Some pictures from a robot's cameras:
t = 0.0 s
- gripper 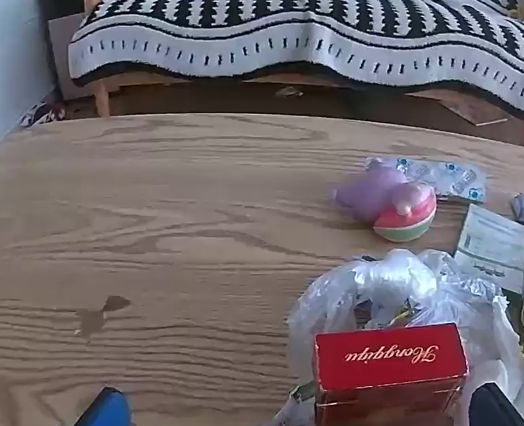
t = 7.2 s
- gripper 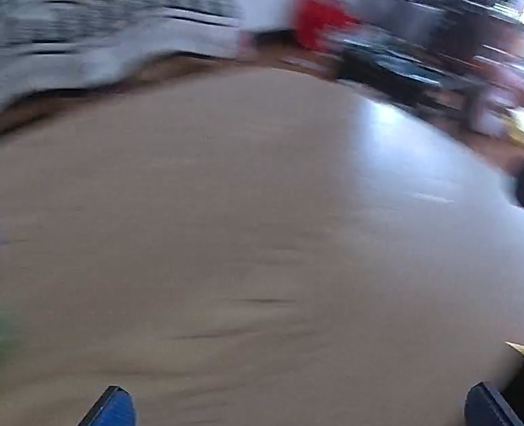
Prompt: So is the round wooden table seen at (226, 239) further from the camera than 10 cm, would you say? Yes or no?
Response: Yes.

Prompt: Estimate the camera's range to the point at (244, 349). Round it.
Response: 25 cm.

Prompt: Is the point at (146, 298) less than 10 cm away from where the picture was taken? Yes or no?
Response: No.

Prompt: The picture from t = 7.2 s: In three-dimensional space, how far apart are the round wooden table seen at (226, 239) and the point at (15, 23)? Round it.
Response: 109 cm.

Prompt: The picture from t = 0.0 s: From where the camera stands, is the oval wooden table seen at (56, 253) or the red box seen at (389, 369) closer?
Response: The red box.

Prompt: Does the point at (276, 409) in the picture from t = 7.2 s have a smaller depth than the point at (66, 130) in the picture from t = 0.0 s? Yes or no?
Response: Yes.

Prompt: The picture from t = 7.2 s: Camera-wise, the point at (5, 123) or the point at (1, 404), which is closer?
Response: The point at (1, 404).

